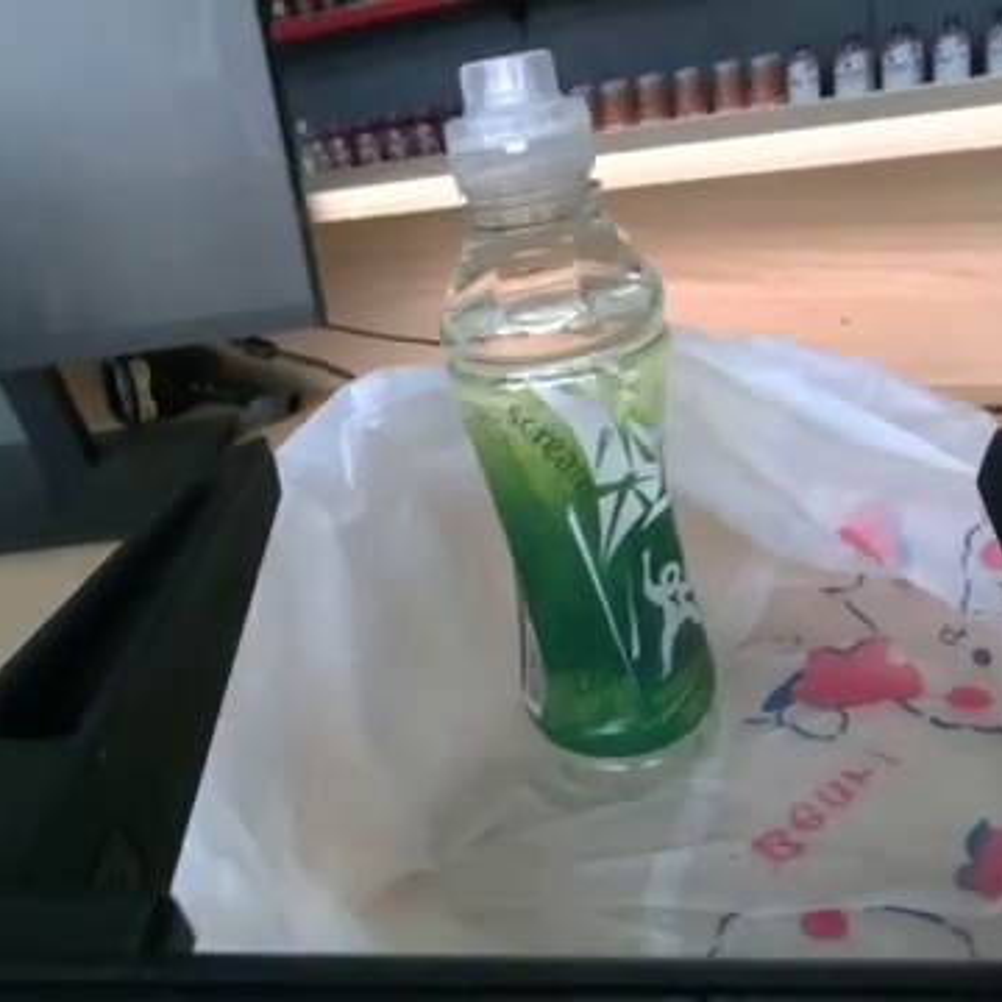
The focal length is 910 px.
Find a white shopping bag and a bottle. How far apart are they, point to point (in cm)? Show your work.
White shopping bag: pixel (880, 830), depth ≈ 28.6 cm
Bottle: pixel (558, 338), depth ≈ 24.0 cm
Offset across the image ≈ 17.9 cm
Depth offset = 28.6 - 24.0 = 4.6 cm
Distance = √(offset across the image² + depth offset²) = √(17.9² + 4.6²) = 18.5 cm
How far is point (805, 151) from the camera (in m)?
0.44
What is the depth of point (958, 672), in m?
0.34
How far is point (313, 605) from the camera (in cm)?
25.7
